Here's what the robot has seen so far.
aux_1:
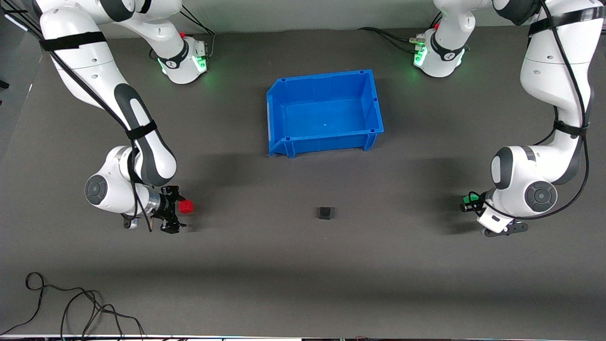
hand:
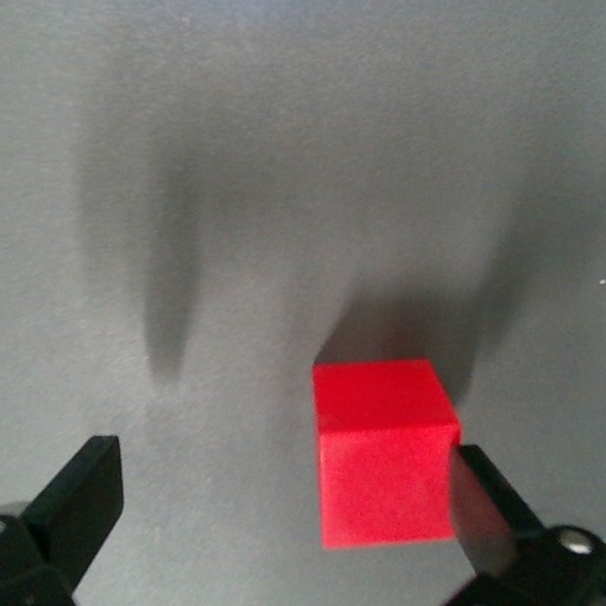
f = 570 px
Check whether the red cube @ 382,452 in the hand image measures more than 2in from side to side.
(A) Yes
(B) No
B
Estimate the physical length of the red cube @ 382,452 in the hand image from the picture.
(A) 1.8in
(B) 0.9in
A
